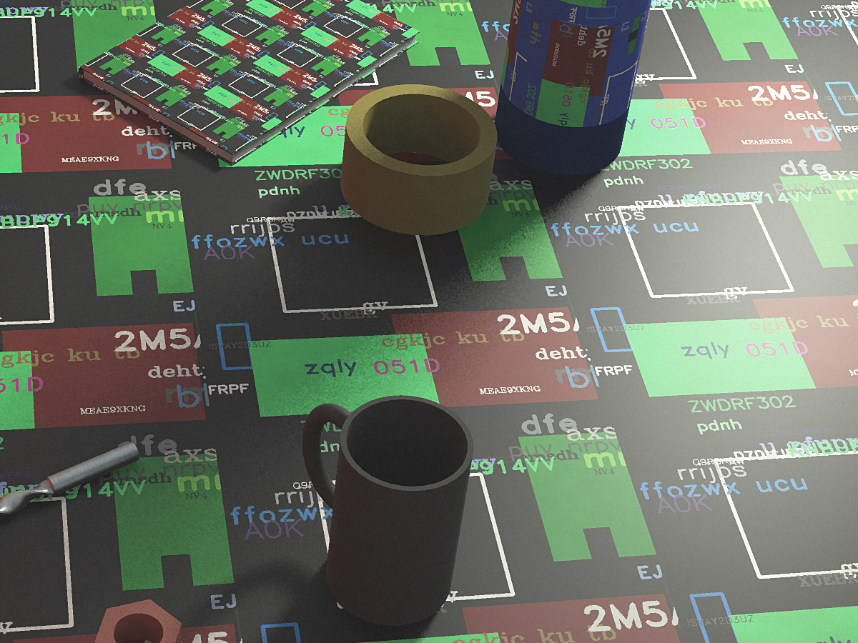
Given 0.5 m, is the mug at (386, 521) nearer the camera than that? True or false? False
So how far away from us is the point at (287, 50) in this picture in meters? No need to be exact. ~1.4 m
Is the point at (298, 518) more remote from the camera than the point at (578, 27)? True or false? False
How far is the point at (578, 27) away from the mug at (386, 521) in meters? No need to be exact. ~0.4 m
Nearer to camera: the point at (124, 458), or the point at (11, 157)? The point at (124, 458)
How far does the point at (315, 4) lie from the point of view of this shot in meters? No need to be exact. ~1.5 m
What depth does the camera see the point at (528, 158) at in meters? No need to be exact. ~1.4 m
